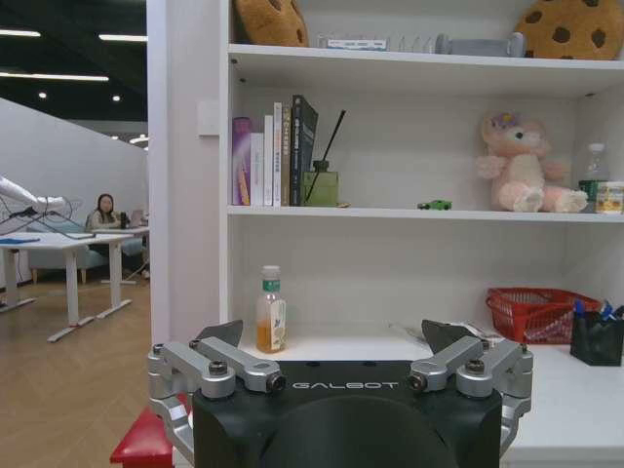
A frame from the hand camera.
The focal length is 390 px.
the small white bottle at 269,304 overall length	203 mm.
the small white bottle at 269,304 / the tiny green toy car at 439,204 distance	470 mm.
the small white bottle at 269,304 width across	68 mm.
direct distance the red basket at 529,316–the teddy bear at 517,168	383 mm.
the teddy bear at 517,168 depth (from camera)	996 mm.
